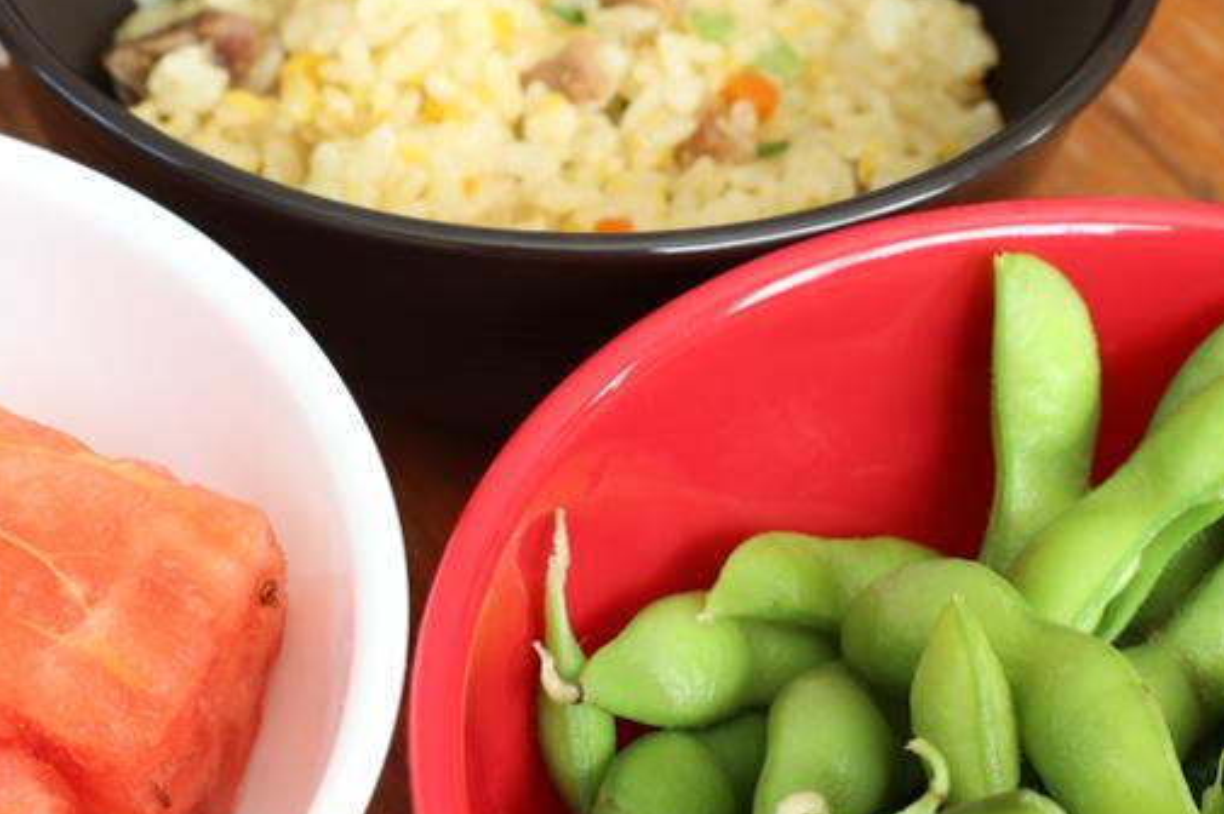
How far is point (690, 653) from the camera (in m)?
0.37
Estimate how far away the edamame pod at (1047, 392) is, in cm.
38.7
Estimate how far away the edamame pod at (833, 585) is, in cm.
38.3
